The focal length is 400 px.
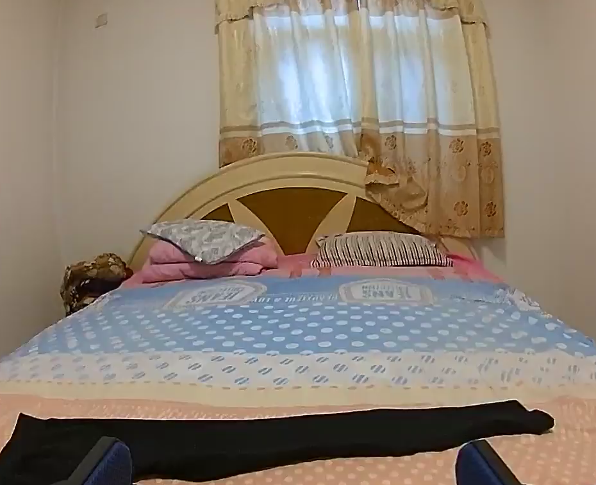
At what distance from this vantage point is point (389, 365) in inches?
28.34

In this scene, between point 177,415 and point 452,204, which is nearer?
point 177,415

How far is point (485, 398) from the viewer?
1.845 feet

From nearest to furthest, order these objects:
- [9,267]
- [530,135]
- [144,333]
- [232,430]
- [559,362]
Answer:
[232,430] → [559,362] → [144,333] → [9,267] → [530,135]

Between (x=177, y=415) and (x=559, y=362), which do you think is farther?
(x=559, y=362)

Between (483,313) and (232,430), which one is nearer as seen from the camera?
(232,430)

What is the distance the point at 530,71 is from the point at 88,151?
8.492ft

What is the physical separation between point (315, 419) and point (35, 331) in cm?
195.2

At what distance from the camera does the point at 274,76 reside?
199.3 cm

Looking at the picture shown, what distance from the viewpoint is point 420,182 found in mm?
1956

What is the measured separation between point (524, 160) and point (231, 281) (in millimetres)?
1681

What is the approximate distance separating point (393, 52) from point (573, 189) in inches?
46.78

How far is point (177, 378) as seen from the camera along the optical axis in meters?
0.69

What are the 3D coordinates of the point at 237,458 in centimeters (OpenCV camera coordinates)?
(-7.6, 26.2, 42.7)

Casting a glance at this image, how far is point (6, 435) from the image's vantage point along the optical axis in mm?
469

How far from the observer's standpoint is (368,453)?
1.379 feet

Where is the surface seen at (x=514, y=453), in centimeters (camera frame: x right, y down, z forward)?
(27.4, 24.6, 38.1)

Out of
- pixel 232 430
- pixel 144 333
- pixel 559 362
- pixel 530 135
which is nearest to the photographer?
pixel 232 430

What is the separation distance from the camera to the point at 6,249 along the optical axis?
163.5 centimetres

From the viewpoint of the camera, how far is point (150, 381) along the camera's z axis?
0.68 metres

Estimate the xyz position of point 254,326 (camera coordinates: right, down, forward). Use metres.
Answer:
(-0.114, 0.214, 0.996)

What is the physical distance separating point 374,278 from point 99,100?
74.56 inches

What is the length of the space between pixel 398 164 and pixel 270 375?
5.071 feet
